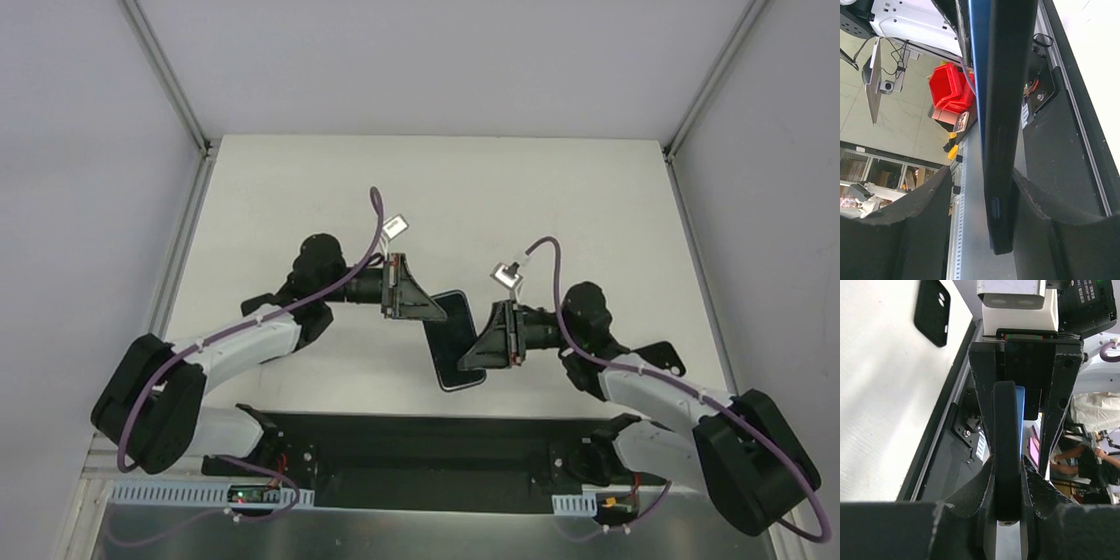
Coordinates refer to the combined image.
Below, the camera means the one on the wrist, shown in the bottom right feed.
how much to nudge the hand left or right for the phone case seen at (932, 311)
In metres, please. Best guess: 0.151m to the left.
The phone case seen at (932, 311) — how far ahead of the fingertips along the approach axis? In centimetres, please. About 38.8cm along the axis.
